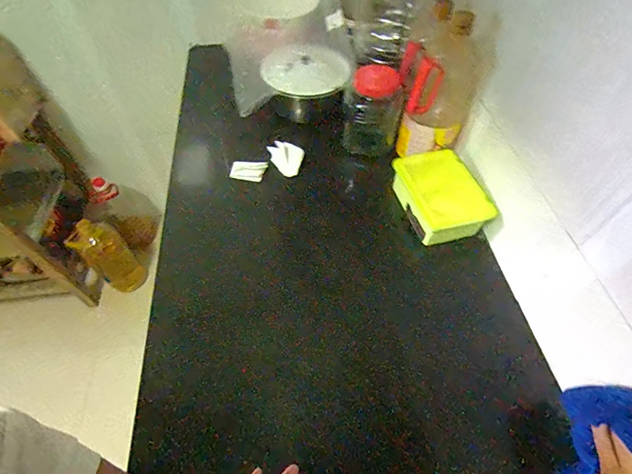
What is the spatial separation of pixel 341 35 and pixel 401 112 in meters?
0.262

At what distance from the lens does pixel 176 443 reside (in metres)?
0.510

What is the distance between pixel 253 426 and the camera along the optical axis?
53.7 centimetres

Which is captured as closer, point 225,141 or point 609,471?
point 609,471

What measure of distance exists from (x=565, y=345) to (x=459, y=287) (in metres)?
0.210

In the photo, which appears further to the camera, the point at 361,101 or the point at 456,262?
the point at 361,101

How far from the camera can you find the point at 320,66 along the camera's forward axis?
82.2 centimetres

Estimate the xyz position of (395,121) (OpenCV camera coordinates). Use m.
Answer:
(0.162, -0.238, 0.736)

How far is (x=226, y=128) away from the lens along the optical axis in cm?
77.5

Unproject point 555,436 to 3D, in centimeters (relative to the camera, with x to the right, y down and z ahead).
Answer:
(29.3, 24.4, 44.8)

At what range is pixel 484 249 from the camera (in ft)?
2.112

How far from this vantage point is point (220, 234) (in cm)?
65.0

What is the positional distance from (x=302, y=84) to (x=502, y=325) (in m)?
0.637

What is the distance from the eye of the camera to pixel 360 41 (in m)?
0.850

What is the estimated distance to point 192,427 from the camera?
0.523 metres

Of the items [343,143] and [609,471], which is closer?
[609,471]

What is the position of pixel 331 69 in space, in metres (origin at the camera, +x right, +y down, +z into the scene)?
(0.036, -0.402, 0.851)

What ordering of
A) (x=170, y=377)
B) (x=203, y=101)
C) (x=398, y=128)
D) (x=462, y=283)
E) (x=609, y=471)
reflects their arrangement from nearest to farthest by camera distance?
(x=609, y=471) → (x=170, y=377) → (x=462, y=283) → (x=203, y=101) → (x=398, y=128)

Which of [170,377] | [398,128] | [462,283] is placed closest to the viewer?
[170,377]

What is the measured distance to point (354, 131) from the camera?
731 millimetres

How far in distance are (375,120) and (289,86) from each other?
0.202 metres

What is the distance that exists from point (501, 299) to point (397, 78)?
17.74 inches
